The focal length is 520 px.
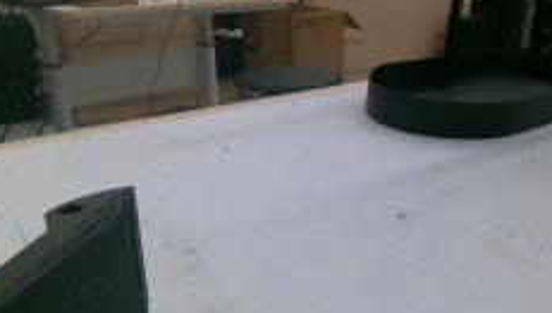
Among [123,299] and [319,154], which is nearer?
[123,299]

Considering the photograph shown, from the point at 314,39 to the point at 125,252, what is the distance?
230.3cm

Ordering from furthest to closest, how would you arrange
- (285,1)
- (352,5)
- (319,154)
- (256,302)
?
(352,5)
(285,1)
(319,154)
(256,302)

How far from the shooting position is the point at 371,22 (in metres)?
3.030

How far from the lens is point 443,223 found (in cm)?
27.9

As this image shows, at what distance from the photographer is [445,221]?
0.922ft

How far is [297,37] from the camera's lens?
7.462 ft

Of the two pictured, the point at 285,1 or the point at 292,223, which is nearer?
the point at 292,223

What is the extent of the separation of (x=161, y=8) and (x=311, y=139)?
1.182 m

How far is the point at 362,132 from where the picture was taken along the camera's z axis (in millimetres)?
428

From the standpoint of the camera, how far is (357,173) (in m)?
0.347

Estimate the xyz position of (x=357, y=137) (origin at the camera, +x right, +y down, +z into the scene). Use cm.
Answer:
(6.7, -1.5, 41.6)

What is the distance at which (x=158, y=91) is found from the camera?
214.8 centimetres

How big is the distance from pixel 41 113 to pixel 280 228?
8.549 feet

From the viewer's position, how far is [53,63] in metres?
1.763

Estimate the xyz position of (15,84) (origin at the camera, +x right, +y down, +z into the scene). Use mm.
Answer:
(-1179, -324, 2552)

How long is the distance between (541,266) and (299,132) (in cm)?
23.4

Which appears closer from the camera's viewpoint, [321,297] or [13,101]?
[321,297]

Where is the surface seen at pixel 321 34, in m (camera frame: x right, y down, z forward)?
(0.210, -0.539, 2.326)

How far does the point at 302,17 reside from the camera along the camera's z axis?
2256mm

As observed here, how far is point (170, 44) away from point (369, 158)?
1858 mm

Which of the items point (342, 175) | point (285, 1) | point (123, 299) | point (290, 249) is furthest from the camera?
point (285, 1)

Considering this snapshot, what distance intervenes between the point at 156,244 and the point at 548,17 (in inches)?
150.67
